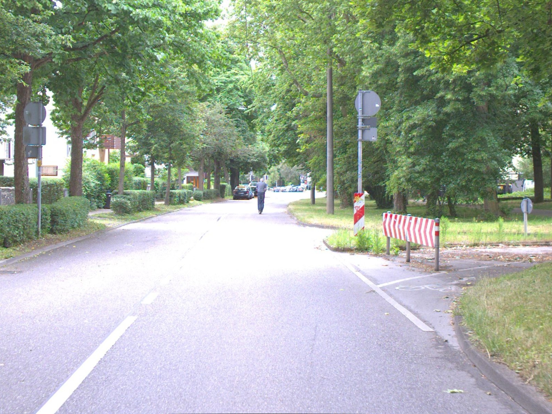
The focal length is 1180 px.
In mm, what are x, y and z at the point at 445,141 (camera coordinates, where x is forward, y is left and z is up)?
(41990, -6018, 2300)

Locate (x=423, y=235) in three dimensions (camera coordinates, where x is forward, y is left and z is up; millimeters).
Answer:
(23333, -2898, -556)

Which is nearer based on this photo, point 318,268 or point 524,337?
point 524,337

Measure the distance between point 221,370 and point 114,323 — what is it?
341 cm

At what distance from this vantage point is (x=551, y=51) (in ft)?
73.2

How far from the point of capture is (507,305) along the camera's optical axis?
1286cm

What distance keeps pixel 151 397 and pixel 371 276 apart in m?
11.4

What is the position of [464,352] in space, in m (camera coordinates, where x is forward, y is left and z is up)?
(11.10, -1.76, -1.35)

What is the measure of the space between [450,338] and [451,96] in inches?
1212

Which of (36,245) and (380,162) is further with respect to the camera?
(380,162)

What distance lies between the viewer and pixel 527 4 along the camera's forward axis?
883 inches

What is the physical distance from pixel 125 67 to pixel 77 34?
12.0 meters

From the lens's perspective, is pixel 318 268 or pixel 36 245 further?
pixel 36 245

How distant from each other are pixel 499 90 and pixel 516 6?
50.0ft

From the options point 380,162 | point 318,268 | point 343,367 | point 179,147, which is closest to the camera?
point 343,367

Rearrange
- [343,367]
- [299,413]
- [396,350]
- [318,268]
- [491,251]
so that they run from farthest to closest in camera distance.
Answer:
[491,251] > [318,268] > [396,350] > [343,367] > [299,413]

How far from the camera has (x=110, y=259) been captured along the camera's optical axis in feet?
77.6

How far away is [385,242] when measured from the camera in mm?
26311

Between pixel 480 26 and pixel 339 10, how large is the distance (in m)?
23.8

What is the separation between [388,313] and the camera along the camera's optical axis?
14278 mm

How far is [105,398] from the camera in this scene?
8393 mm

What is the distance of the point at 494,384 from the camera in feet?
30.7

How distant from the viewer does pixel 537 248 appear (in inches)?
1097
